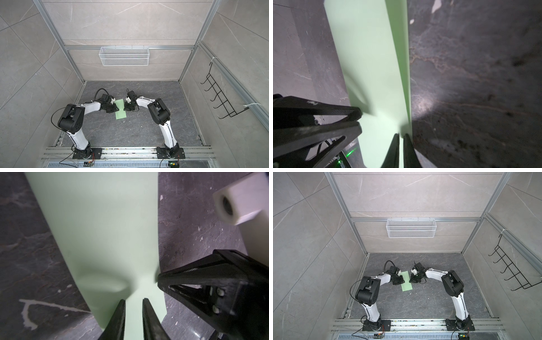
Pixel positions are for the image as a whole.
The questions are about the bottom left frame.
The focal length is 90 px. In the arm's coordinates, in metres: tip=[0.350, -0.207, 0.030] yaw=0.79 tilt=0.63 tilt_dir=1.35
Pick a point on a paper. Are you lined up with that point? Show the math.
Paper: at (101, 230)
Where the gripper would land if lowered straight down: (125, 297)
Offset right in the image ~ -0.025 m
Offset up in the image ~ 0.069 m
Image right, in the arm's axes = (cos(yaw), sin(yaw)) = (cos(0.79), sin(0.79)) = (0.704, 0.710)
Image up, in the arm's axes = (-sin(yaw), cos(yaw)) = (-0.710, 0.704)
Move = offset right * image right + offset up * image up = -0.025 * (0.704, 0.710) + 0.069 * (-0.710, 0.704) = (-0.067, 0.031) m
Goal = tip + move = (0.350, -0.207) + (-0.067, 0.031) = (0.283, -0.176) m
Distance to move = sqrt((-0.067)**2 + 0.031**2) = 0.074 m
Lined up (within 0.02 m)? 0.074 >= 0.02, so no
